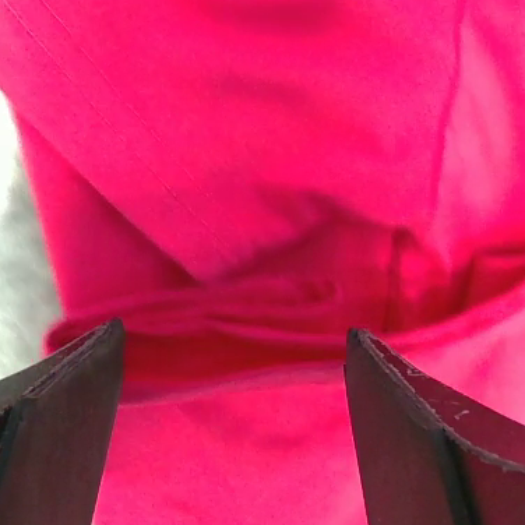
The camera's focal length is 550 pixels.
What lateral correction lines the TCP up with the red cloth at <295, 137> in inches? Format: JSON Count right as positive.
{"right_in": 0.6}
